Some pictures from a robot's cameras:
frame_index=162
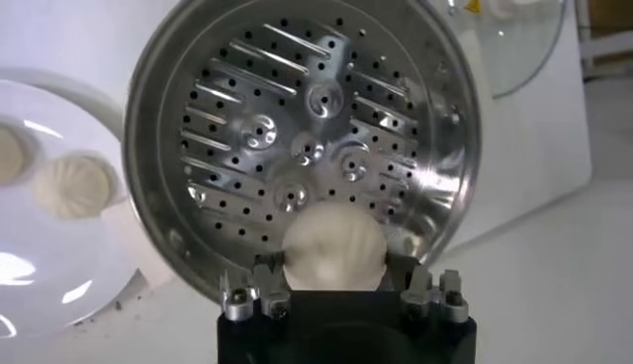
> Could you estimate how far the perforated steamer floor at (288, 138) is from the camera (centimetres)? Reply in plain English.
Its depth is about 32 cm.
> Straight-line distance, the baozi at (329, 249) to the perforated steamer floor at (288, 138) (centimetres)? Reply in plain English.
It's about 14 cm.
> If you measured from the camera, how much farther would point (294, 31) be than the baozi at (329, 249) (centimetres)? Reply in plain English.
Depth difference is 7 cm.
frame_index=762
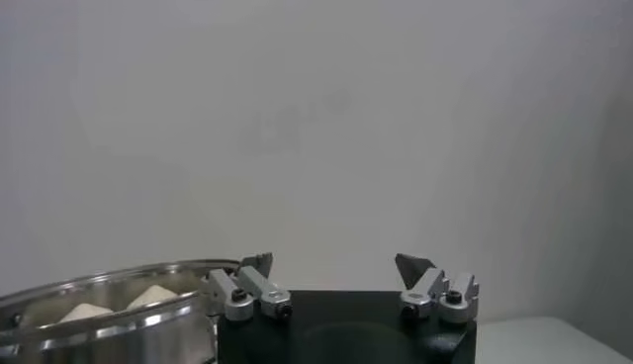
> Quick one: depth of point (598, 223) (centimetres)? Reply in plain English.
60 cm from the camera.
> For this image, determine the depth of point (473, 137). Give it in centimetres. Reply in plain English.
That's 56 cm.
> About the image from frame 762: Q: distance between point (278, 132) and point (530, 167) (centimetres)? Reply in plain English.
About 45 cm, straight-line.
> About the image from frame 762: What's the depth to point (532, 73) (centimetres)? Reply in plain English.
That's 56 cm.
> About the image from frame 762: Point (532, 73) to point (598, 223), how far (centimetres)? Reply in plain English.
They're about 30 cm apart.
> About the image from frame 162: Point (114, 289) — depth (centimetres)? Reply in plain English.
Roughly 44 cm from the viewpoint.
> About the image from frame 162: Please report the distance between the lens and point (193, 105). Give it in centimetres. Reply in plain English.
The depth is 30 cm.
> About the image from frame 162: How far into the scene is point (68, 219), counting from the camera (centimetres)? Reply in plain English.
I'd say 42 cm.
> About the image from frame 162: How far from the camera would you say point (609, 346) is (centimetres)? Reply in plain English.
The camera is 35 cm from point (609, 346).
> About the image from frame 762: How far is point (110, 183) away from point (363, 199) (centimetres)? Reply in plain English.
Best guess: 41 cm.
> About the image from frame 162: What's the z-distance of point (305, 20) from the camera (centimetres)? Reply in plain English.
Looks like 30 cm.
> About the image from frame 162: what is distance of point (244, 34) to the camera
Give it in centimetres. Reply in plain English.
About 29 cm.
